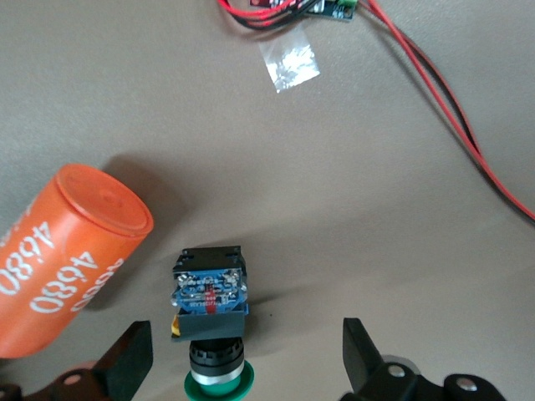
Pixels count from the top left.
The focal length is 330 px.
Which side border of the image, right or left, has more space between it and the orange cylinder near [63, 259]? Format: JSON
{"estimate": "right"}

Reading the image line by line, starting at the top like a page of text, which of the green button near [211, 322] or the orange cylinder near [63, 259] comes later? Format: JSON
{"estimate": "the green button"}

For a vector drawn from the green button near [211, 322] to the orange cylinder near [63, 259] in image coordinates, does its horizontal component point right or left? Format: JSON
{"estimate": "left"}

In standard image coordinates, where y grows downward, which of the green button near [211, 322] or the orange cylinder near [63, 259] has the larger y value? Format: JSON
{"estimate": "the green button"}

